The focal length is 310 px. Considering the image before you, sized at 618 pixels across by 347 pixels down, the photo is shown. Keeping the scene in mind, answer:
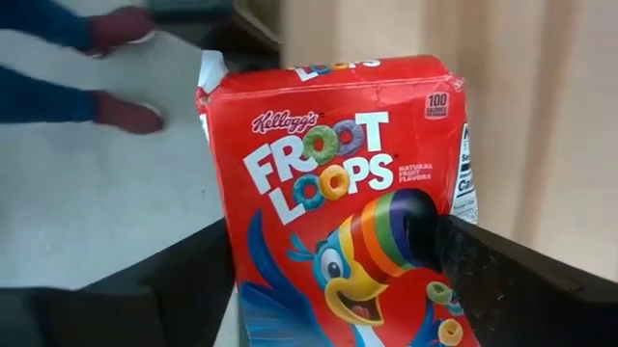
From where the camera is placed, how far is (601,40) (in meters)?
0.104

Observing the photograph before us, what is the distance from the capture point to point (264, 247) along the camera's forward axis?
9.0cm

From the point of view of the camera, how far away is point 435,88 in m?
0.081

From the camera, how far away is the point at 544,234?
0.122 metres

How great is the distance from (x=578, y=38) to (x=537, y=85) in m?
0.019

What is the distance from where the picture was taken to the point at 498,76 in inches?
4.30

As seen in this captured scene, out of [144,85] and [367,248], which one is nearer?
[367,248]

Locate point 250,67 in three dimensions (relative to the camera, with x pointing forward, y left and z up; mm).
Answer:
(115, 23, 40)

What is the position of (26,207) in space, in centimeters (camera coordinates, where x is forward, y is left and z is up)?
(99.5, 92.3, -10.0)

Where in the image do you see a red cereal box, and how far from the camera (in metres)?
[352,192], 0.088 metres

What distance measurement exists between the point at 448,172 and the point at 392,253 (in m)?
0.029

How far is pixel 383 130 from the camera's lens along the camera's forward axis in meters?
0.083

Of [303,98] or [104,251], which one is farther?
[104,251]

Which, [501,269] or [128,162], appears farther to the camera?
[128,162]

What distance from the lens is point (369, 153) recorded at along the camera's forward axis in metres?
0.085

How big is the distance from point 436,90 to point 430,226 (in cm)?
3.8

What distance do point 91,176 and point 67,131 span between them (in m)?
0.148

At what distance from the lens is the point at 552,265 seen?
7.0 centimetres
